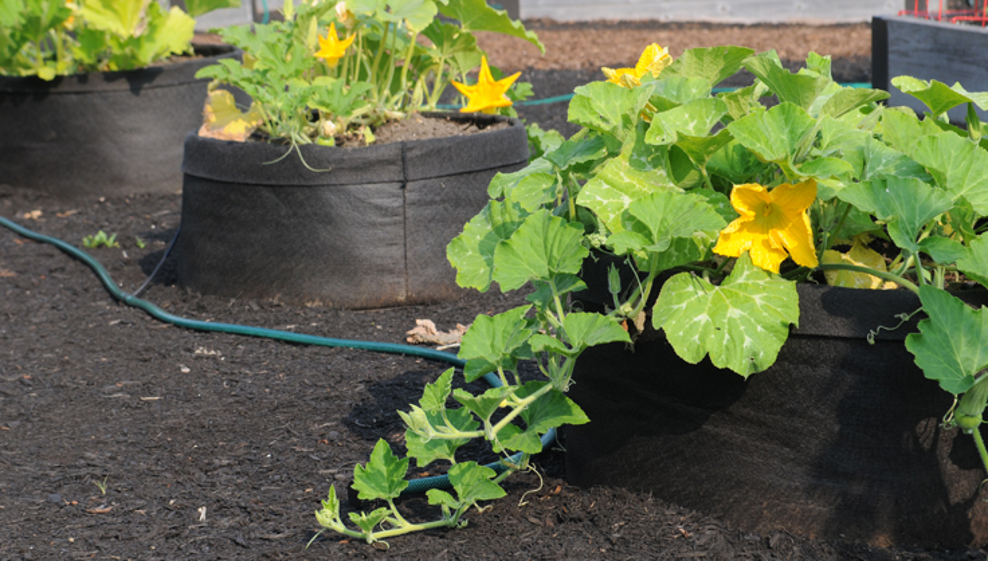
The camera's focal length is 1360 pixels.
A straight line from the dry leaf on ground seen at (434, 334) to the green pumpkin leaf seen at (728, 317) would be 0.92 m long.
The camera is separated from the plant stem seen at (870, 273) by 1.62 m.
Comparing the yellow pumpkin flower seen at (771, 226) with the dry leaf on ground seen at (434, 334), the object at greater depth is the dry leaf on ground.
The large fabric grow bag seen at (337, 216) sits 2.57 m from the camera.
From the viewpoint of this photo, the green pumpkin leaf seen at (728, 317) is 1.60 m away.
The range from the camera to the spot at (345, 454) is 2.02 m.
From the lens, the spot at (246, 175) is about 2.59 m away.
